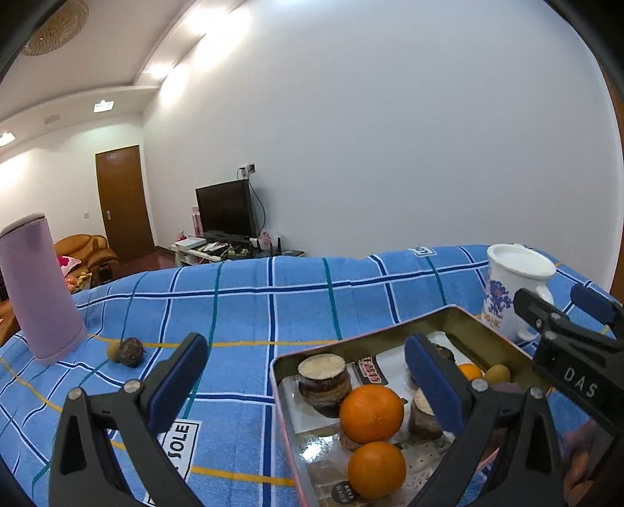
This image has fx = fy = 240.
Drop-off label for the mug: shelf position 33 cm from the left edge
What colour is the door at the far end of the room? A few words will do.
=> Dark brown
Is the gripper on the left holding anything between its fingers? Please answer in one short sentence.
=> No, the left gripper's fingers are open and empty.
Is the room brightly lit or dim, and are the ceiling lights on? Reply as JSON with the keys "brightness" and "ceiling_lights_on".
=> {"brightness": "bright", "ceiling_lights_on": true}
how far away is the dark round fruit at 131,351 from the camera in this shot
Answer in cm. Return JSON.
=> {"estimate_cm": 22}
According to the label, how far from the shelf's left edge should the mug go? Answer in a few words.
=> 33 cm
